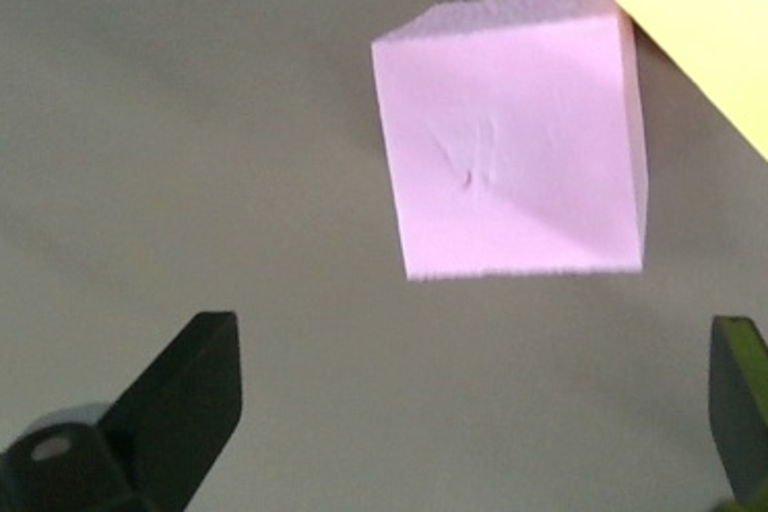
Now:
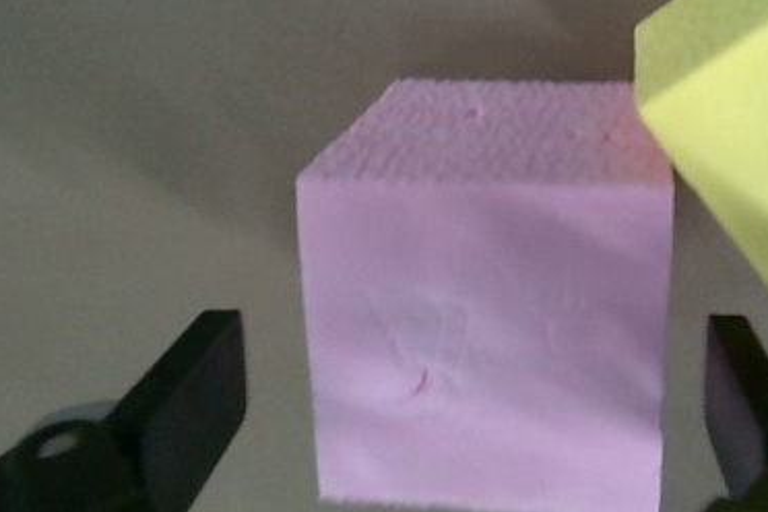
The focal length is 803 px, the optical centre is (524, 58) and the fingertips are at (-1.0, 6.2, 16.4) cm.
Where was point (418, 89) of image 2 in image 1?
[451, 6]
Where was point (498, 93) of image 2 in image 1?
[508, 1]
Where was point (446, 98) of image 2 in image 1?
[471, 7]
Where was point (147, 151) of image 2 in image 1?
[259, 88]
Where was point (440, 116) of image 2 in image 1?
[466, 14]
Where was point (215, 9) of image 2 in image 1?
out of view
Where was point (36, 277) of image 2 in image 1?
[183, 202]
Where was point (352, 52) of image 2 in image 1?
out of view
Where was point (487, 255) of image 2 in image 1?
[501, 81]
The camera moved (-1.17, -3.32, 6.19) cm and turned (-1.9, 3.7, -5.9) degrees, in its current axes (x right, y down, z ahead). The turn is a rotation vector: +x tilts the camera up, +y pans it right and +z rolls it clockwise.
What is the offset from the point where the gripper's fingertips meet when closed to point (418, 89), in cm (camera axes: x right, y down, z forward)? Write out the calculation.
Same point in image 1: (451, 6)
Lens distortion: small
Without the rotation = (451, 6) rotated by (1.9, -3.7, 5.9) degrees = (405, -31)
Shift in y = -31 − 89 = -120 px
Pixels from centre = -31 − 58 = -89 px
Depth = (focal length × move down − pixels from centre × move ahead) / shift = (803 × (-3.32) − (-89) × 6.19) / (-120) = (-2665.96 − (-550.91)) / (-120) = -2115.05 / (-120) = 17.6 cm
Right of the camera = (x − centre x) × depth / focal length = (418 − 524) × 17.6 / 803 = -2.3 cm
Down from the camera = (y − centre y) × depth / focal length = (89 − 58) × 17.6 / 803 = 0.7 cm
From the fingertips = (right, down, depth) − fingertips = (-2.3, 0.7, 17.6) − (-1.0, 6.2, 16.4) = (-1.3, -5.5, 1.2) cm
Is that point where the fingertips would close? no
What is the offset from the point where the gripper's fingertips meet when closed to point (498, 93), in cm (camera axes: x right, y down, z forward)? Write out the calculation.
Same point in image 1: (508, 1)
Lens distortion: small
Without the rotation = (508, 1) rotated by (1.9, -3.7, 5.9) degrees = (463, -30)
Shift in y = -30 − 93 = -123 px
Pixels from centre = -30 − 58 = -88 px
Depth = (focal length × move down − pixels from centre × move ahead) / shift = (803 × (-3.32) − (-88) × 6.19) / (-123) = (-2665.96 − (-544.72)) / (-123) = -2121.24 / (-123) = 17.2 cm
Right of the camera = (x − centre x) × depth / focal length = (498 − 524) × 17.2 / 803 = -0.6 cm
Down from the camera = (y − centre y) × depth / focal length = (93 − 58) × 17.2 / 803 = 0.7 cm
From the fingertips = (right, down, depth) − fingertips = (-0.6, 0.7, 17.2) − (-1.0, 6.2, 16.4) = (0.4, -5.5, 0.8) cm
Is that point where the fingertips would close? no
